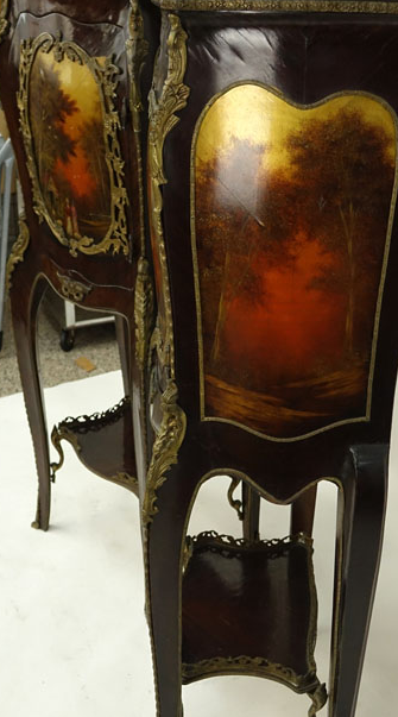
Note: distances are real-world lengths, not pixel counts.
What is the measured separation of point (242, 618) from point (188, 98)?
0.76 m

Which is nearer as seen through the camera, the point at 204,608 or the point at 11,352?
the point at 204,608

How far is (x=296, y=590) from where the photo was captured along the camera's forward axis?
4.40ft

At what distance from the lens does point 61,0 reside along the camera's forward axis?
3.73 feet

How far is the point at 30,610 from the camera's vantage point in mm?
1521

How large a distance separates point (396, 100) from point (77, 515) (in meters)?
1.16

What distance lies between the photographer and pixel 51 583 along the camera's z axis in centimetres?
158

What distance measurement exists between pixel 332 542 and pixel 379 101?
1.01 metres

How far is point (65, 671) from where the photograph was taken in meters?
1.40

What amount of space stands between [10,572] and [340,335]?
0.94m

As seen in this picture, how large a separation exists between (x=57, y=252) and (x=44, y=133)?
0.63 ft

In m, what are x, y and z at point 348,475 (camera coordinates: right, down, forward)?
(0.17, 0.13, 1.00)

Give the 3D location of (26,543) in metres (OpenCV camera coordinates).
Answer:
(-0.32, 0.35, 1.68)

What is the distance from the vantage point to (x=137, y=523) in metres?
1.73

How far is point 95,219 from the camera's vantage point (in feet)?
4.07

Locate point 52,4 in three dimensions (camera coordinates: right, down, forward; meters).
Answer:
(-0.18, -0.44, 1.15)

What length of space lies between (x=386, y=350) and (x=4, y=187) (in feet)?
5.45

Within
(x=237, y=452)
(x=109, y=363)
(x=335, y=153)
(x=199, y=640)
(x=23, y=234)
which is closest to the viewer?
(x=335, y=153)

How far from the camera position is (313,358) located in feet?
2.99

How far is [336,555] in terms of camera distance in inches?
41.7

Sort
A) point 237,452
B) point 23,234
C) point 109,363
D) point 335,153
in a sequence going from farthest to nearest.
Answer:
point 109,363 → point 23,234 → point 237,452 → point 335,153

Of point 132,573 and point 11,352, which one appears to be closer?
point 132,573

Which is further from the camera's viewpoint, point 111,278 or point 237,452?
point 111,278
